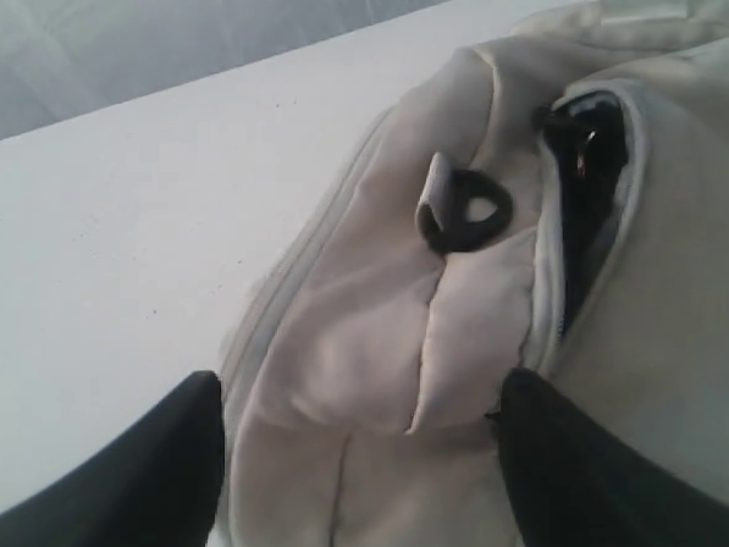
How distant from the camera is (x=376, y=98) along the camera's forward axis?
1.733 feet

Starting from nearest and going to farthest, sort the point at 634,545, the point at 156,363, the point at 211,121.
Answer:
the point at 634,545
the point at 156,363
the point at 211,121

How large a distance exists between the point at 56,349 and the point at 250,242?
0.160 meters

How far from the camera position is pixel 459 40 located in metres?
0.560

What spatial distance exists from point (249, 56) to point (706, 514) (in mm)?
667

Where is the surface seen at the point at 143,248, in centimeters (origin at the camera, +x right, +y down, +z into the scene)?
(-17.7, -2.0, 48.0)

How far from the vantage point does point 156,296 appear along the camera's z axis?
449 millimetres

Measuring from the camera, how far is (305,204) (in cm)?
47.1

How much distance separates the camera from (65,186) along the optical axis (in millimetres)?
546

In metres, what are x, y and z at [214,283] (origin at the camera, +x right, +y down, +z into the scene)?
(-0.112, 0.008, 0.445)

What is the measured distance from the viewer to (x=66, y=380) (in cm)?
42.2

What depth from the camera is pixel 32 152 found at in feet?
1.920

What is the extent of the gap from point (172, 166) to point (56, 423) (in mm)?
234

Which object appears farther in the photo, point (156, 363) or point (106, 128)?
point (106, 128)

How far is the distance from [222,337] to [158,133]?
0.818 ft

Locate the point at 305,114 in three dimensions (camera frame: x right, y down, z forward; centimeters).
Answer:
(-5.3, -14.3, 53.4)

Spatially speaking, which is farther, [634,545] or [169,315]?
[169,315]

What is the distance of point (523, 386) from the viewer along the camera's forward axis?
4.27 inches

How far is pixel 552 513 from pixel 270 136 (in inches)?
18.61

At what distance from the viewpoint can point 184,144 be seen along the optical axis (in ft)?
1.784

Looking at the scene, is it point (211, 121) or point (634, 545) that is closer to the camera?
point (634, 545)

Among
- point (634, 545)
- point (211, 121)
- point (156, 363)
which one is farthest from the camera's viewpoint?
point (211, 121)

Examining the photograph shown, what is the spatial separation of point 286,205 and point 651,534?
42.6 centimetres
